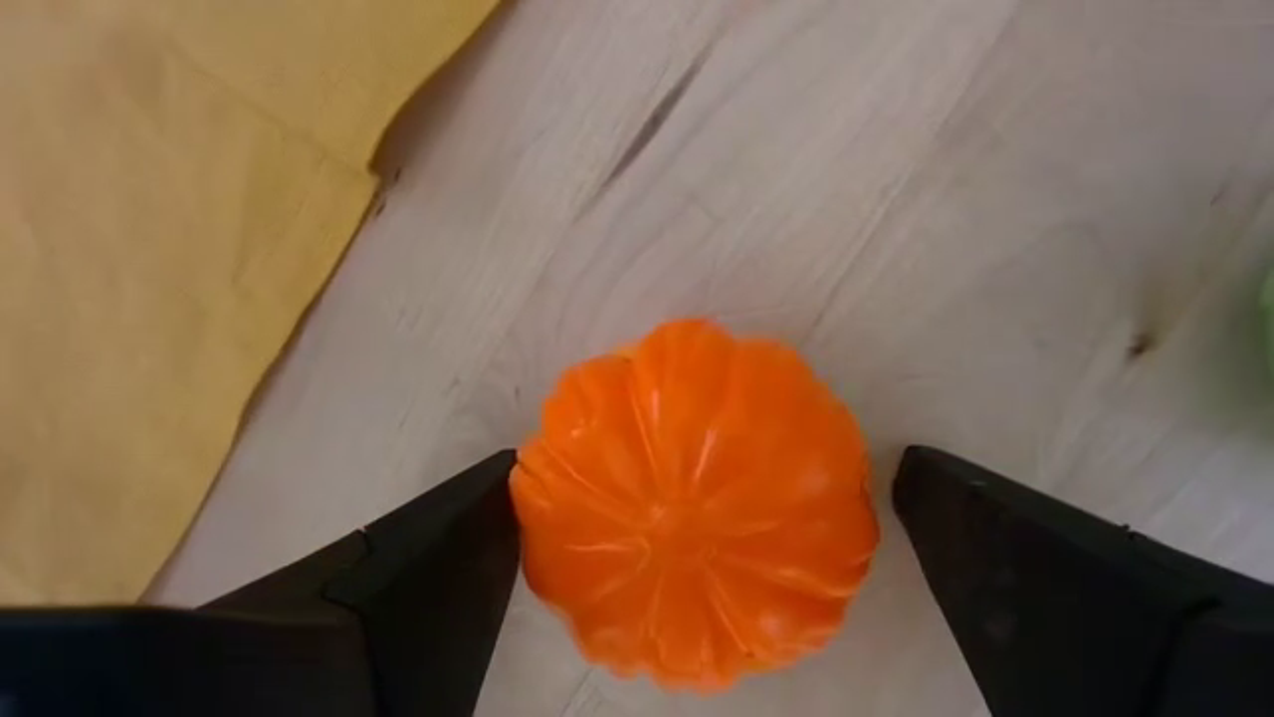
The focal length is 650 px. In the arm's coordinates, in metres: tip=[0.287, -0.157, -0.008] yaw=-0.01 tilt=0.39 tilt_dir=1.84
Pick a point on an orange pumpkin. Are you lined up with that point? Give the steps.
Orange pumpkin: pixel (695, 500)
Where the gripper would land: (702, 477)
Gap right in the image ≈ 0.000 m
Gap up in the image ≈ 0.002 m
Image right, in the arm's axes = (cos(yaw), sin(yaw)) = (cos(-0.01), sin(-0.01)) = (1.000, -0.010)
Image up, in the arm's axes = (-sin(yaw), cos(yaw)) = (0.010, 1.000)
Move = gap right · image right + gap up · image up = 0.000 · (1.000, -0.010) + 0.002 · (0.010, 1.000) = (0.000, 0.002) m
Target = tip + move = (0.287, -0.157) + (0.000, 0.002) = (0.287, -0.155) m
Distance to move = √(0.000² + 0.002²) = 0.002 m
Lined up (within 0.02 m)? 0.002 < 0.02, so yes
